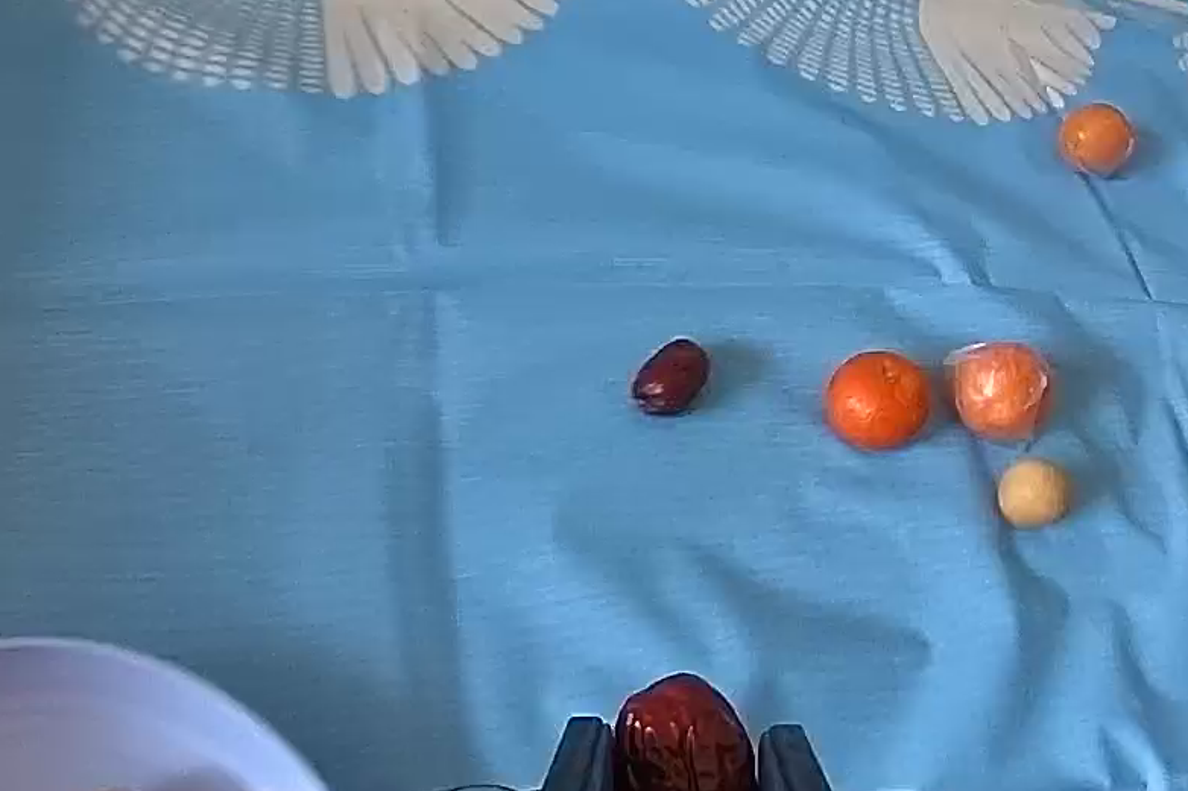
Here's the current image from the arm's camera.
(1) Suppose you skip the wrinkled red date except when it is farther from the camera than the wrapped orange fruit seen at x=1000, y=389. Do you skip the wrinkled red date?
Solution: Yes.
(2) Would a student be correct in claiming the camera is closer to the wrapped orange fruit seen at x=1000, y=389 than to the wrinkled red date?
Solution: No.
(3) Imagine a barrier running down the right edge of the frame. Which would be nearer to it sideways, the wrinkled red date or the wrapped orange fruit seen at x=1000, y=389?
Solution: The wrapped orange fruit.
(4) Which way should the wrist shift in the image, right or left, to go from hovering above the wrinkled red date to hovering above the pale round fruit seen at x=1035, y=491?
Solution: Right.
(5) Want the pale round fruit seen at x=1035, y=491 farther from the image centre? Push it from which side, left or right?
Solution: Left.
